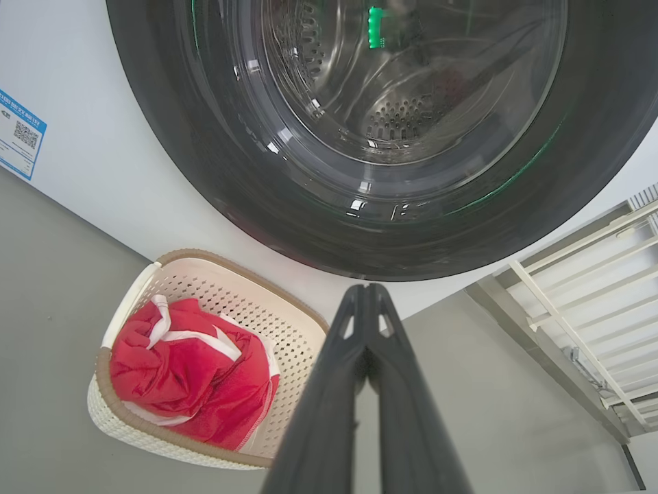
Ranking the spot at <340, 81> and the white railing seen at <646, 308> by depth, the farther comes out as the white railing seen at <646, 308>.
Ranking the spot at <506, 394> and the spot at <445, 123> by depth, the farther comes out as the spot at <506, 394>.
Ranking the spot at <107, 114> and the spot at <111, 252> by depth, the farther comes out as the spot at <111, 252>.
